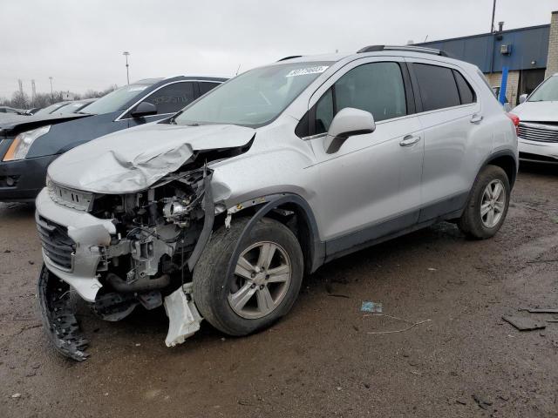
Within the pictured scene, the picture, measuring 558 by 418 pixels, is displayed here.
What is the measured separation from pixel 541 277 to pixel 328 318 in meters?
2.02

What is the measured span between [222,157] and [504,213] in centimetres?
347

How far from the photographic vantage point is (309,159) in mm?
3348

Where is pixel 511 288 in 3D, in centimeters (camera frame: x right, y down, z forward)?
(188, 64, 394)

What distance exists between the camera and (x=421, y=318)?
3.44m

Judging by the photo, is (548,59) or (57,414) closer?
(57,414)

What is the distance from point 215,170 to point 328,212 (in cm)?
94

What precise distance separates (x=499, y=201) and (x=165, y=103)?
448 centimetres

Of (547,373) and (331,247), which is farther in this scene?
(331,247)

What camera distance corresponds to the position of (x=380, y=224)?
3875 millimetres

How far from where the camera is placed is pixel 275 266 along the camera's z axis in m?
3.31

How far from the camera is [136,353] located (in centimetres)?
308

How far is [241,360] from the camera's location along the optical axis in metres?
2.97

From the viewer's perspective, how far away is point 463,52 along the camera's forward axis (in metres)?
27.2

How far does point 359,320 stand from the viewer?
3430mm

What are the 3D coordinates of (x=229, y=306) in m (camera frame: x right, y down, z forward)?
(-0.31, 0.60, 3.03)

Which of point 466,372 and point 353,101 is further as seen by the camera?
point 353,101

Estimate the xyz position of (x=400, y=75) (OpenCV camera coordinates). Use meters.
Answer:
(1.04, -1.14, 4.15)

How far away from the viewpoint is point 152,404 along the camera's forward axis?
2.59 meters

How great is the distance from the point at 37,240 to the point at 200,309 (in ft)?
10.9

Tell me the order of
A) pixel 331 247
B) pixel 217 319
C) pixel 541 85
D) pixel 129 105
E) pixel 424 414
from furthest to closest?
pixel 541 85
pixel 129 105
pixel 331 247
pixel 217 319
pixel 424 414

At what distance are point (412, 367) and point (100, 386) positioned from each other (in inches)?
70.6

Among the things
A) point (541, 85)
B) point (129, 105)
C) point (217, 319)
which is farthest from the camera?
point (541, 85)
